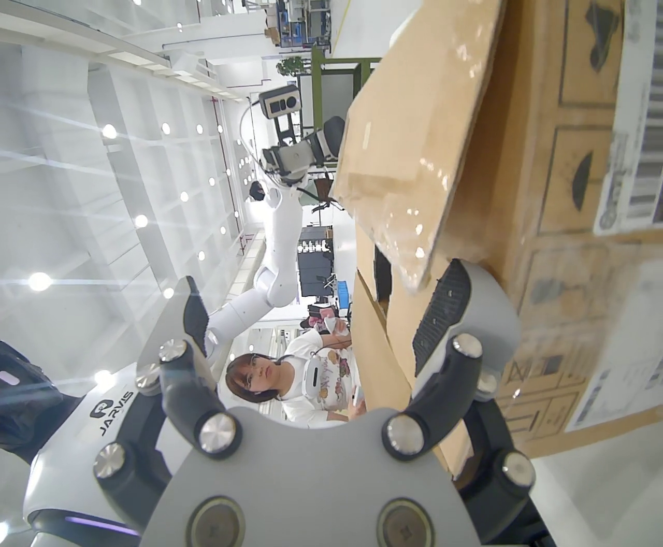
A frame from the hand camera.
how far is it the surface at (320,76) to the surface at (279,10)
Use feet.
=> 15.7
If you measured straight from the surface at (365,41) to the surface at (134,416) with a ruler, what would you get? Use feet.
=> 12.4
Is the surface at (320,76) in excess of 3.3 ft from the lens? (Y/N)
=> Y
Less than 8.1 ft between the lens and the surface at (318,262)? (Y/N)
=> N
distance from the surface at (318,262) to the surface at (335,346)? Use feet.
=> 16.2
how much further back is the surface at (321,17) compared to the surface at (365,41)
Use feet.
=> 5.5
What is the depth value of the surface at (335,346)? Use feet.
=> 3.7
